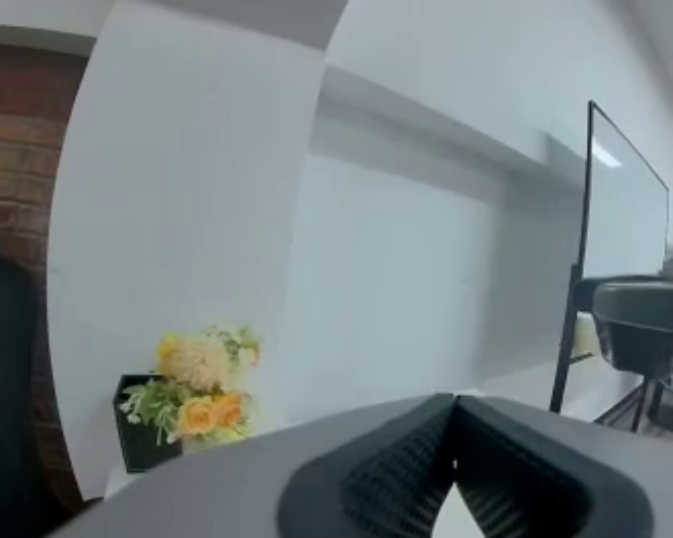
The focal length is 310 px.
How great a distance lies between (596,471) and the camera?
4.6 centimetres

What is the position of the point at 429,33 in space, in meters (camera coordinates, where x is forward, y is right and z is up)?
(0.513, 0.153, 0.483)

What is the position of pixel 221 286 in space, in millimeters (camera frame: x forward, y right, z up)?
(469, -168, -25)

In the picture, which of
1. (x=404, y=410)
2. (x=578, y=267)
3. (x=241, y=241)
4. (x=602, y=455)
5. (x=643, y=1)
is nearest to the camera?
(x=602, y=455)

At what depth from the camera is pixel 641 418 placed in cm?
117.2

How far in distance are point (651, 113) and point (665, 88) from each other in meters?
0.55

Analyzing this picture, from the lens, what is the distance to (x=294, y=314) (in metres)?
0.65

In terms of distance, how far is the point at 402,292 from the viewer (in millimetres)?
727

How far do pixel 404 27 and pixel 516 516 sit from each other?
0.69 meters

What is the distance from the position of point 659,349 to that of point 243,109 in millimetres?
558

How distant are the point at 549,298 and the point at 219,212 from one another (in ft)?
3.50

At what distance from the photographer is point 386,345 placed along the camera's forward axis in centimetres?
73.3

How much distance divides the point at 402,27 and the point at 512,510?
0.69 meters

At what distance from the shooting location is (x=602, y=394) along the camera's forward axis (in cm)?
121.6

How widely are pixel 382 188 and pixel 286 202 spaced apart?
0.877ft

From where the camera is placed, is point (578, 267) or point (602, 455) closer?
point (602, 455)

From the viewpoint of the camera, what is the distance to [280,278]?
1.642 ft

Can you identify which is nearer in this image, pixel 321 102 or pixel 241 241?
pixel 241 241

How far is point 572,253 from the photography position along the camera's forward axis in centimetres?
94.8

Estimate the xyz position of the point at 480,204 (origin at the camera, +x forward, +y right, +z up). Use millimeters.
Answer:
(763, 383, 179)

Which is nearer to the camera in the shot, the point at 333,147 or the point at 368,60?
the point at 368,60

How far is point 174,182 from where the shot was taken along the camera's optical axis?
422mm

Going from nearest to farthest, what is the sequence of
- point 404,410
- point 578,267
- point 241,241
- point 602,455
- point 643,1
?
1. point 602,455
2. point 404,410
3. point 241,241
4. point 578,267
5. point 643,1
